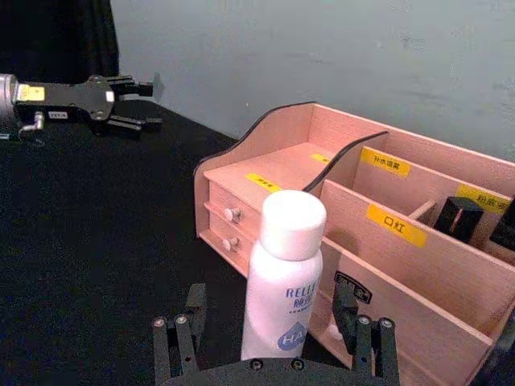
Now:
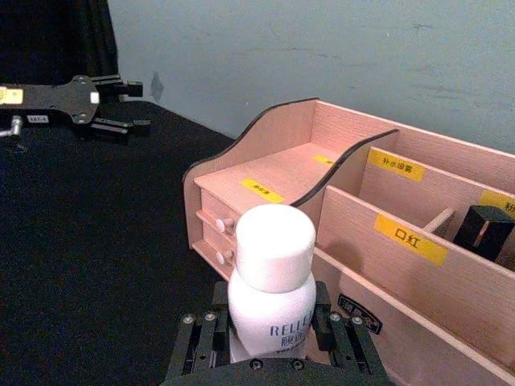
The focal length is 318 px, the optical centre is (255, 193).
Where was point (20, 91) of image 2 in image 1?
[42, 89]
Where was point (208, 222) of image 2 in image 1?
[216, 212]
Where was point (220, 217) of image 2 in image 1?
[228, 207]
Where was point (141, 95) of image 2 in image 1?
[151, 94]
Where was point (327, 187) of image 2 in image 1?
[325, 181]
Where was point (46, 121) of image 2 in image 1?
[65, 117]
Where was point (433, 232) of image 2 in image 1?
[416, 219]
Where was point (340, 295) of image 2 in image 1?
[337, 272]
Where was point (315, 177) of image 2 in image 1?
[313, 172]
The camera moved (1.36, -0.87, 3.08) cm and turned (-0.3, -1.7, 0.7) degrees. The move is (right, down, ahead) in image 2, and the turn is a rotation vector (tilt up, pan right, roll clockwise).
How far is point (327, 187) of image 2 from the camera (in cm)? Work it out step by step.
Match in image 1: (325, 181)
Lens distortion: small
With the camera's turn undone = (325, 181) rotated by (0.3, 1.7, -0.7) degrees = (335, 178)
Disparity in y = 178 - 187 = -9 px, too small to triangulate
Estimated depth ≈ 25.7 cm
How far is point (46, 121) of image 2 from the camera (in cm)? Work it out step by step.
Match in image 1: (65, 117)
Lens distortion: small
With the camera's turn undone = (65, 117) rotated by (0.3, 1.7, -0.7) degrees = (76, 119)
Disparity in x = 76 - 46 = 30 px
Pixels from centre = 76 - 255 = -179 px
Depth = (focal length × move right - pixels from centre × move ahead) / disparity = (318 × 1.36 - (-179) × 3.08) / 30 = (432.48 - (-551.32)) / 30 = 983.8 / 30 = 32.8 cm
